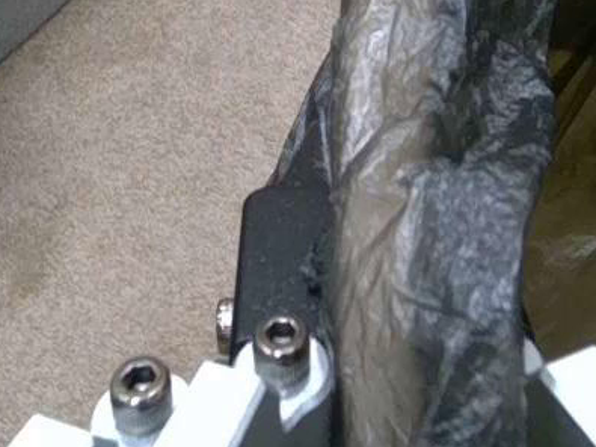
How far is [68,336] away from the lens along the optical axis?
565 mm

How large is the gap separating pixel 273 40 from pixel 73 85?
20.9 cm

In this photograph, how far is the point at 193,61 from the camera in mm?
754

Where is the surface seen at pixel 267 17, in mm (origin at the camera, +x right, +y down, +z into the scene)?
(-33, -170, 794)

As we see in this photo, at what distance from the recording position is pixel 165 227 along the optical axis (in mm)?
628

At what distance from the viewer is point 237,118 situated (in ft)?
2.304

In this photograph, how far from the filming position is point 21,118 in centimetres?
70.9

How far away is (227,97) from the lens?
72.0 centimetres

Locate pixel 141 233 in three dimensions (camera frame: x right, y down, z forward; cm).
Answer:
(-13.2, 0.5, 62.3)

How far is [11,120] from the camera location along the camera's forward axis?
706mm

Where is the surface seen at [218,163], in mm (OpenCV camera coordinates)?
(-73, -42, 670)

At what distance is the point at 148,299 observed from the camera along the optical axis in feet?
1.916

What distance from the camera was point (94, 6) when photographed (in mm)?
816
